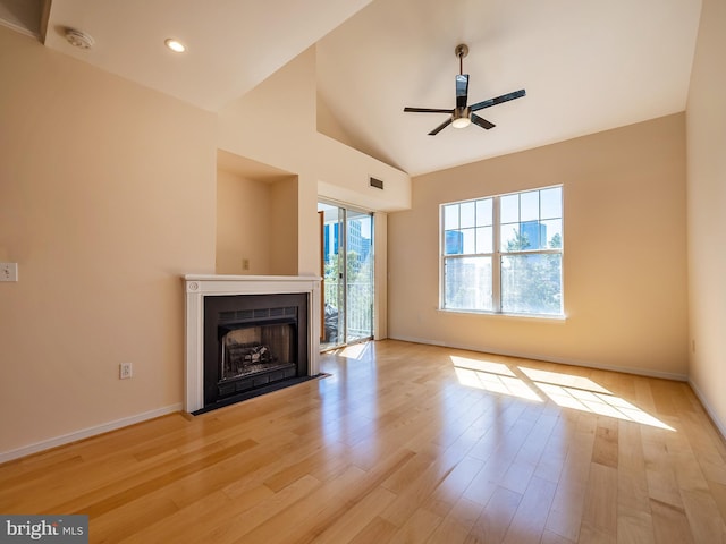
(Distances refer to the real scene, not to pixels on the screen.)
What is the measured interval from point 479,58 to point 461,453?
12.4ft

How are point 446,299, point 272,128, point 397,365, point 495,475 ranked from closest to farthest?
point 495,475 → point 272,128 → point 397,365 → point 446,299

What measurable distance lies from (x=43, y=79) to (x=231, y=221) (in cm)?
183

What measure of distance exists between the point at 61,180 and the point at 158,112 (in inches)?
34.3

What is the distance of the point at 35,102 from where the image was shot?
80.6 inches

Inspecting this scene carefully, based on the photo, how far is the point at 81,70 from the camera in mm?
2209

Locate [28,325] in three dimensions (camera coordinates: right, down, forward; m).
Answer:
(-2.10, 0.34, 2.02)

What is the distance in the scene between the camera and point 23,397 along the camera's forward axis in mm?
1994

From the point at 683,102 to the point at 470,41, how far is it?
236 centimetres

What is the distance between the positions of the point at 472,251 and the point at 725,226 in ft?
9.54

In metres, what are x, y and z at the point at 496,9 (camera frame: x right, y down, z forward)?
(1.23, -2.43, 2.98)

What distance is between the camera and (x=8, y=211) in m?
1.96

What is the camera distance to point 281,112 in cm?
348

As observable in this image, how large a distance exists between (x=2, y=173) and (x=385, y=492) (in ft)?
9.40

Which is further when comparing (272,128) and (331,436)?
(272,128)

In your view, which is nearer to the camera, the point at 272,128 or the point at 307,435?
the point at 307,435

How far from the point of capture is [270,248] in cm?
401

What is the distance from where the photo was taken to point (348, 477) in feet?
5.78

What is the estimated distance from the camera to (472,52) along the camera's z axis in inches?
134

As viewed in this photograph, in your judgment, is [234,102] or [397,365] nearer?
[234,102]

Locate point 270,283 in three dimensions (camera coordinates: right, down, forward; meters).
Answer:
(-0.94, 0.12, 3.27)

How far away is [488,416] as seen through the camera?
2.55 m

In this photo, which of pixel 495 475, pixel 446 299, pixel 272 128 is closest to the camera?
pixel 495 475
